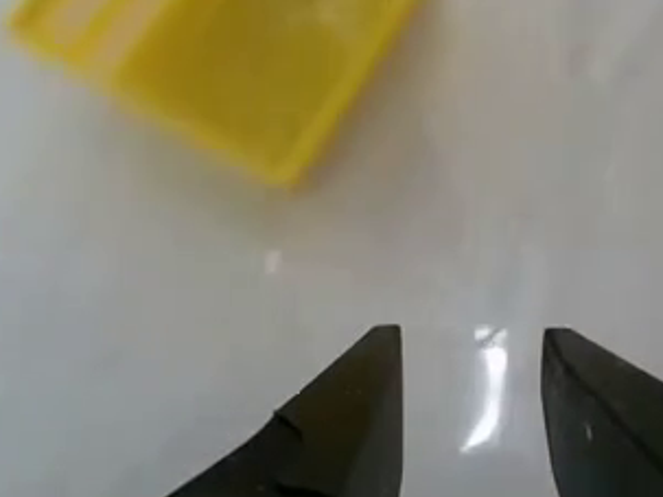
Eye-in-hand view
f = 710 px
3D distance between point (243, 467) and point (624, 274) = 237mm
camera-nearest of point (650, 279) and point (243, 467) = Point (243, 467)
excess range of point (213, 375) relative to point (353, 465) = 202mm
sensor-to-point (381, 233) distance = 278mm
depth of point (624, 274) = 268mm
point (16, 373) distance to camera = 272mm
